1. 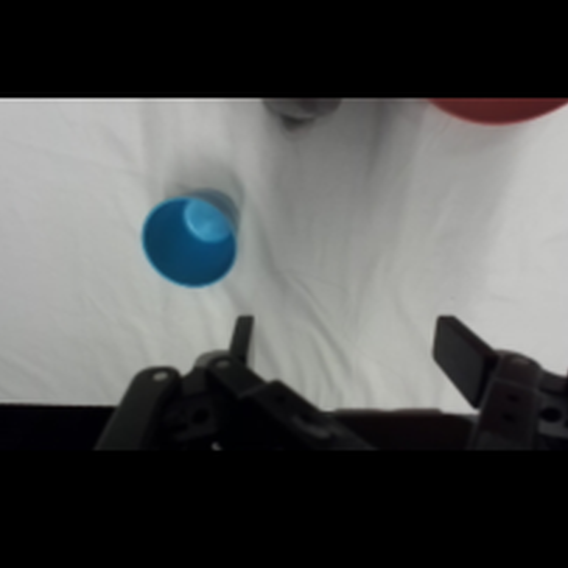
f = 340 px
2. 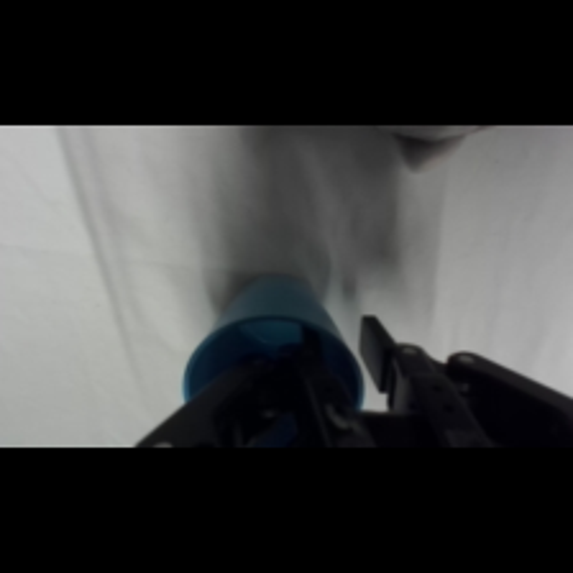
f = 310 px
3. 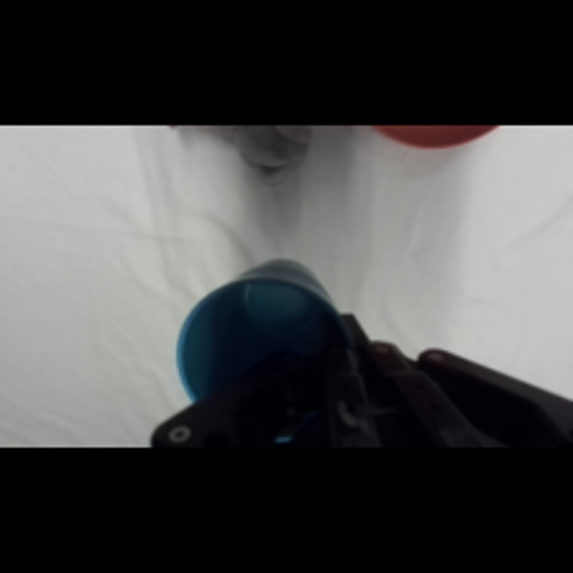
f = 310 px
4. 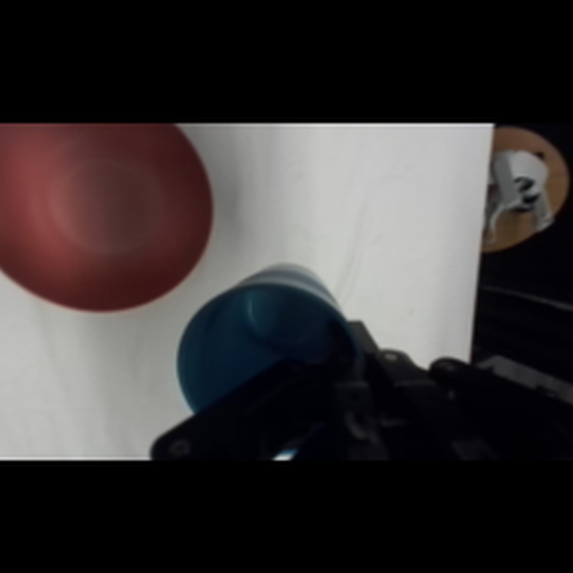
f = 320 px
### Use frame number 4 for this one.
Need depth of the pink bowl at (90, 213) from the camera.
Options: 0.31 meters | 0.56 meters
0.31 meters

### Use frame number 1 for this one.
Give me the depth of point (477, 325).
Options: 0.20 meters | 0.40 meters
0.40 meters

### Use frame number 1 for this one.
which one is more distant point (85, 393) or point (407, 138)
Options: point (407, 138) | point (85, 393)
point (85, 393)

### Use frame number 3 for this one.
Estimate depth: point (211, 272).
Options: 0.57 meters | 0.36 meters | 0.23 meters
0.36 meters

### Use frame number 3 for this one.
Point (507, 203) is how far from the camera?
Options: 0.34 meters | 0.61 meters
0.34 meters

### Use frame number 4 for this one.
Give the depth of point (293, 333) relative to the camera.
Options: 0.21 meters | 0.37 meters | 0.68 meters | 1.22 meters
0.21 meters

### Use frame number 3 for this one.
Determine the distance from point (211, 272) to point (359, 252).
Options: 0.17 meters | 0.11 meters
0.17 meters

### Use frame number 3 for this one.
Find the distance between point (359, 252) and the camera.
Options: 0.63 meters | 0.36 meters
0.36 meters

